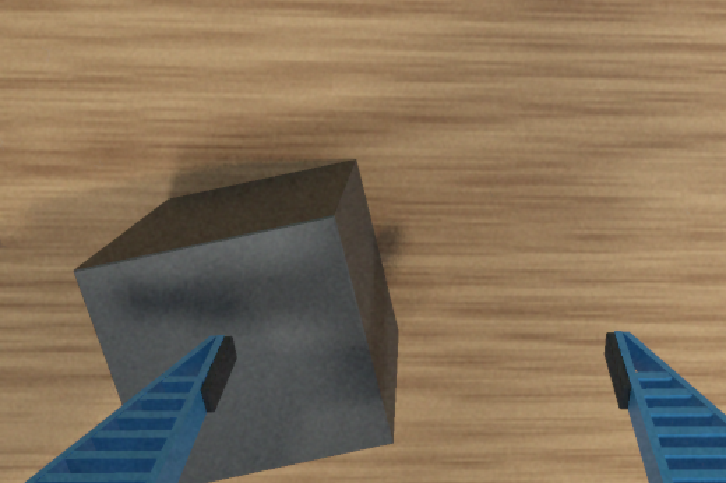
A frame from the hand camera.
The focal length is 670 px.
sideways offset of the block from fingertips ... Left 3.5 cm.
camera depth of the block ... 16.3 cm.
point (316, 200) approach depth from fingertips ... 3.9 cm.
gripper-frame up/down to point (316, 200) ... Up 1.4 cm.
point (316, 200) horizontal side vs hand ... Left.
